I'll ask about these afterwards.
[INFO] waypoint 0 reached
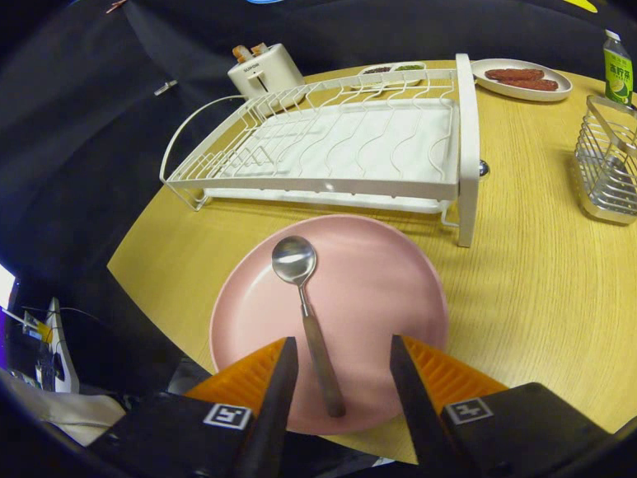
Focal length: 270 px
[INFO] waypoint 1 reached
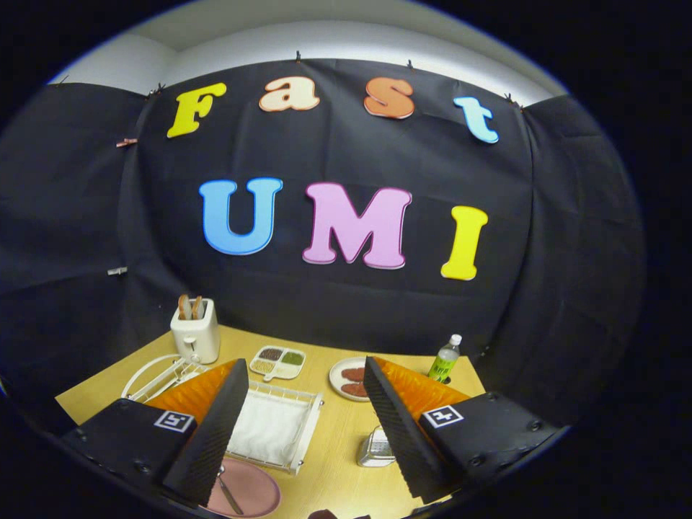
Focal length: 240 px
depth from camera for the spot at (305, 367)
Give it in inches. 24.3 in.
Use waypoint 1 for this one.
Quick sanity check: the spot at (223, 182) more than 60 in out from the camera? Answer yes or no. No.
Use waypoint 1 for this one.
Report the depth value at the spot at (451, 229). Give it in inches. 31.2 in.
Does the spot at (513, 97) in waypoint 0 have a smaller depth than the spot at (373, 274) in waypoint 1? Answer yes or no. Yes.
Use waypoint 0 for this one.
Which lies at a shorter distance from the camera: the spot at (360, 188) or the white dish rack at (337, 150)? The spot at (360, 188).
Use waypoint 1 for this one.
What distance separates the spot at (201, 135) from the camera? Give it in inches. 27.4 in.
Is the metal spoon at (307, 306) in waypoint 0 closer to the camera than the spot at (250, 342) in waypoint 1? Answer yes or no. Yes.
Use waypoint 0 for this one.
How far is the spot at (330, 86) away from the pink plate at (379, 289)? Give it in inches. 13.5 in.
